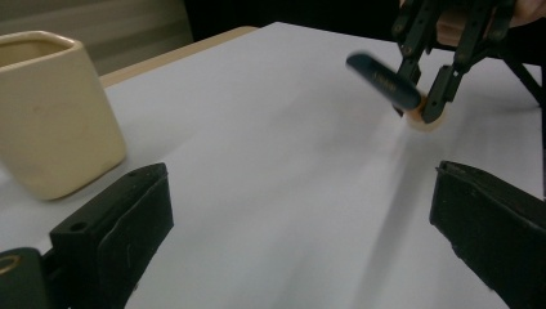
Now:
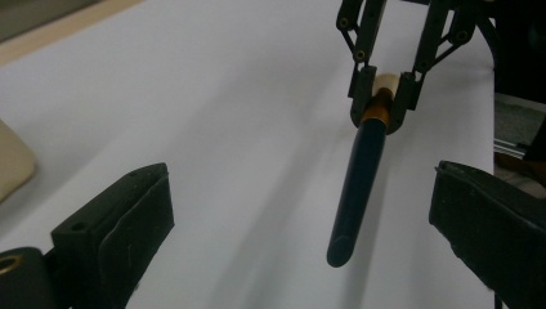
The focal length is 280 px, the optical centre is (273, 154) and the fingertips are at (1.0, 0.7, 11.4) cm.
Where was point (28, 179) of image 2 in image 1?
[119, 164]
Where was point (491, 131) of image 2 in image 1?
[540, 159]
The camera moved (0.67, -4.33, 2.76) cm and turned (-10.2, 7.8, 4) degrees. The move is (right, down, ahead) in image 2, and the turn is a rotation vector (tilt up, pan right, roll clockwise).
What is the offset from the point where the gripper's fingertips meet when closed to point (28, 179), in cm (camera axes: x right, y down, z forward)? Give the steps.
In image 1: (119, 164)
Lens distortion: small
Without the rotation = (119, 164) rotated by (10.2, -7.8, -4) degrees = (63, 126)
Shift in y = 126 − 179 = -53 px
Pixels from centre = 126 − 154 = -28 px
Depth = (focal length × move down − pixels from centre × move ahead) ÷ shift = (280 × (-4.33) − (-28) × 2.76) ÷ (-53) = (-1212.4 − (-77.28)) ÷ (-53) = -1135.12 ÷ (-53) = 21.4 cm
Right of the camera ≈ -18.9 cm
Down from the camera ≈ 1.9 cm
From the fingertips = (right, down, depth) − fingertips = (-18.9, 1.9, 21.4) − (1.0, 0.7, 11.4) = (-19.9, 1.2, 10.0) cm
If I closed now, would that point be between the fingertips? no
